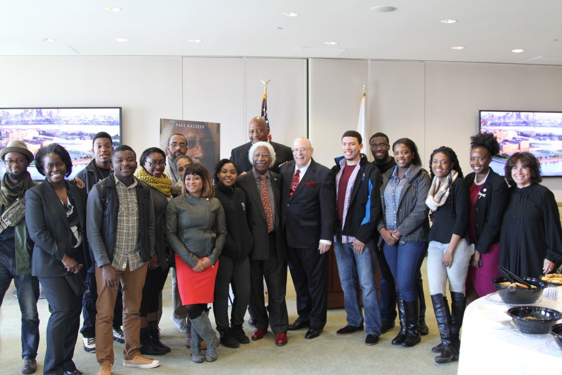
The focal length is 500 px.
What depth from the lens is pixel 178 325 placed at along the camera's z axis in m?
4.45

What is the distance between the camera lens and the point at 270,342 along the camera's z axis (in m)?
4.12

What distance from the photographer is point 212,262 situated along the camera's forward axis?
3678 mm

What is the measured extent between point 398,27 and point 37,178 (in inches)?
213

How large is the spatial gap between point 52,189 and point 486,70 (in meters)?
7.09

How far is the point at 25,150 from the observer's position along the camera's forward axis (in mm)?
3406

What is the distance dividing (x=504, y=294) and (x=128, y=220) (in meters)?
2.34

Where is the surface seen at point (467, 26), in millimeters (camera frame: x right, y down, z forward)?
(2148, -1860, 5758)

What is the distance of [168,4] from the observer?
4.96 m

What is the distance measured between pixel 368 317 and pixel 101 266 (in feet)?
7.04

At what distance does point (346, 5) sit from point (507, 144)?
453 cm

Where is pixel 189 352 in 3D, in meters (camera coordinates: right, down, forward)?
(-0.72, 1.30, 3.93)

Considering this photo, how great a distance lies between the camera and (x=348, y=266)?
4.19 metres

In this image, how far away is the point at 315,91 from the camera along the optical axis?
25.1 ft

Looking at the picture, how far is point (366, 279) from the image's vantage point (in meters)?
4.07

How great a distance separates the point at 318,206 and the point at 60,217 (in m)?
1.93

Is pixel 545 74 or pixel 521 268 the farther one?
pixel 545 74

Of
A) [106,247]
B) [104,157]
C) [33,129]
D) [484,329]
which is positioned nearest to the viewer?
[484,329]

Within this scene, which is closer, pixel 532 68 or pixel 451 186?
pixel 451 186

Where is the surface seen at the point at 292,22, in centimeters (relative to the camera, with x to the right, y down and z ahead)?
(13, -186, 564)

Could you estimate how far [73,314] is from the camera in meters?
3.34

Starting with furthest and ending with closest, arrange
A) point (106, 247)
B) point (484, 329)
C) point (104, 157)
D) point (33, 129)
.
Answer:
point (33, 129) → point (104, 157) → point (106, 247) → point (484, 329)

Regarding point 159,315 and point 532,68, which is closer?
point 159,315
